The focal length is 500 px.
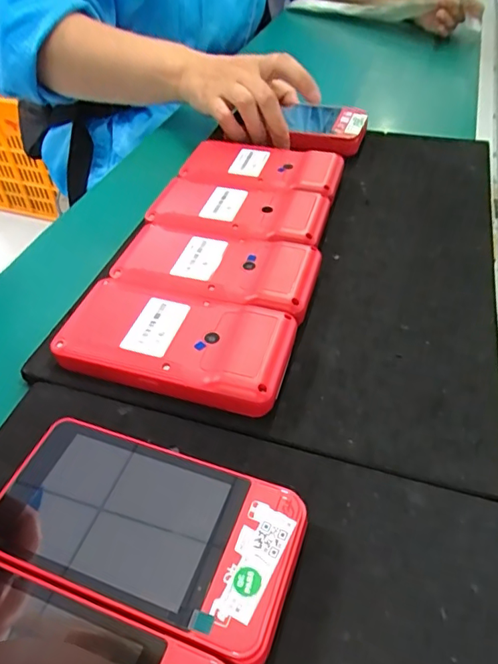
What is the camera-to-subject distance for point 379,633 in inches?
7.15

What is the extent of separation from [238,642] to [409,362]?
16.4 cm

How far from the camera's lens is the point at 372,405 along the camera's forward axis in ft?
0.82

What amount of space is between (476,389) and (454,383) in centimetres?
1.1

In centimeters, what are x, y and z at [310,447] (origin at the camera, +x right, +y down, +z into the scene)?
(2.9, 5.4, 23.3)

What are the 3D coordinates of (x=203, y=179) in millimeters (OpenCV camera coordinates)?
(-34, -116, 376)

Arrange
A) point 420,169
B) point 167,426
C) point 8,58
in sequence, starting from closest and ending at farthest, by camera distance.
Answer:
1. point 167,426
2. point 420,169
3. point 8,58

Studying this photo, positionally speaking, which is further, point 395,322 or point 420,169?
point 420,169

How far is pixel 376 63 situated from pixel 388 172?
1.132 ft

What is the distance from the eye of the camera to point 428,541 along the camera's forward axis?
20.3 centimetres

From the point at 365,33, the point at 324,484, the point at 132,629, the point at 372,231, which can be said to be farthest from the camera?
the point at 365,33

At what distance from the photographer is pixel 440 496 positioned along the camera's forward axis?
0.22 m

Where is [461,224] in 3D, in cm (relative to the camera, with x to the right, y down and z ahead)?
(15.1, -7.6, 35.3)

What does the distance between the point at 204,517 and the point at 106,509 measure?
4.8 centimetres

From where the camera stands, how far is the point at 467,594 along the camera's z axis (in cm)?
18.9

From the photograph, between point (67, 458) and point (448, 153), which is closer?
point (67, 458)

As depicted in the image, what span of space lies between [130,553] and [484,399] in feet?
0.60

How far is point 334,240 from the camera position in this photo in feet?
1.13

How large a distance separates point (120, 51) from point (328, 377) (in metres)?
0.40

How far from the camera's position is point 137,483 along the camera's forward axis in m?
0.22

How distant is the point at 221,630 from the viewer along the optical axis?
0.16 m

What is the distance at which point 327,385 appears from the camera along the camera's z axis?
0.844ft

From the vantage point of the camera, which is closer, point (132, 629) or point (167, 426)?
point (132, 629)
